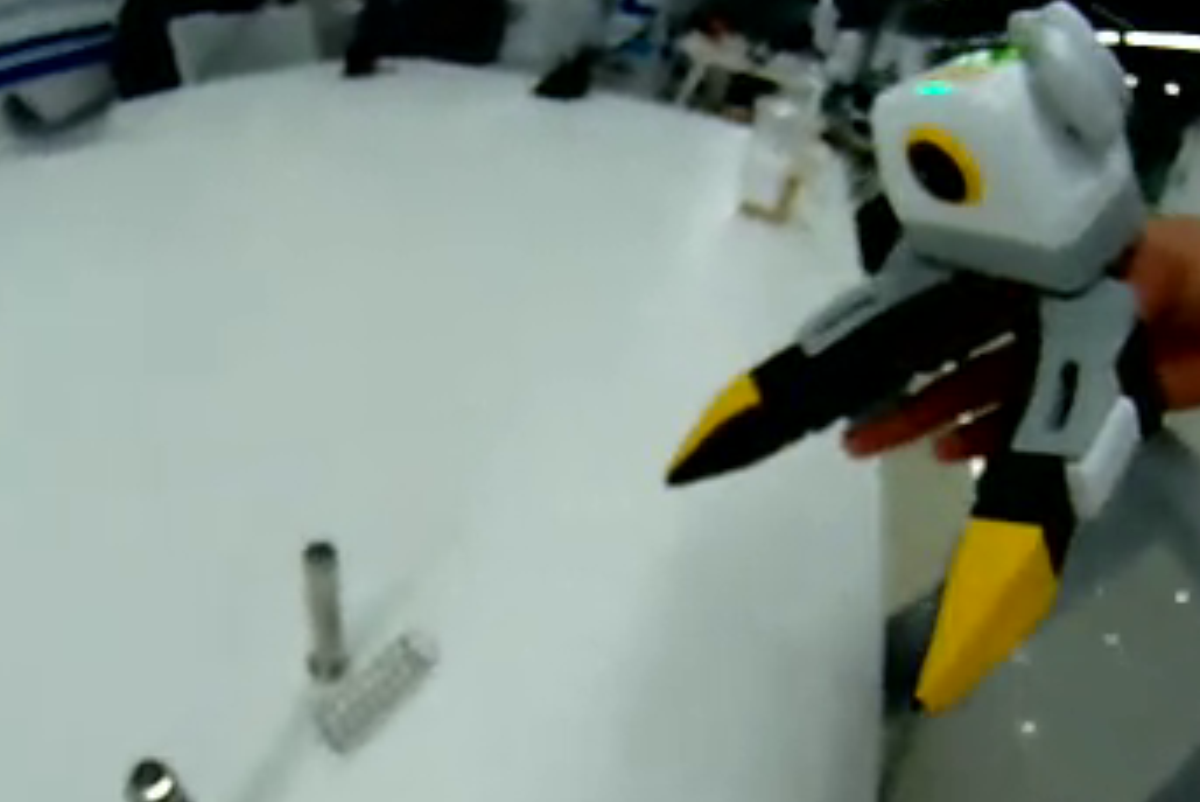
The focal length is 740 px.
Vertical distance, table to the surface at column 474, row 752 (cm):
0
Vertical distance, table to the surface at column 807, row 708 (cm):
0
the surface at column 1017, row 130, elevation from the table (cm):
22
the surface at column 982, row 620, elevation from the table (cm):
13
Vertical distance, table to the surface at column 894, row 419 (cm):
11
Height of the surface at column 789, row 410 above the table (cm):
10
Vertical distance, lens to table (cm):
22
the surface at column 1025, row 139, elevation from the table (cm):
22
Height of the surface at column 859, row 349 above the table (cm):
13
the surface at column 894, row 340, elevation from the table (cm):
14
